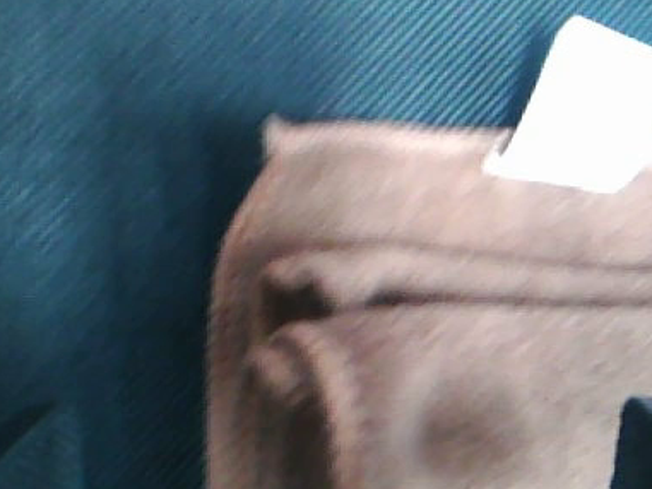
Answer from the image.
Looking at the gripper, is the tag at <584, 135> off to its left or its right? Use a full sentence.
To grasp the tag at <584, 135>, the jaws have to slide right.
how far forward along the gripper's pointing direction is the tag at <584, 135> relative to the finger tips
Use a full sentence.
The along-axis distance from the fingertips to the tag at <584, 135> works out to 5.7 cm.
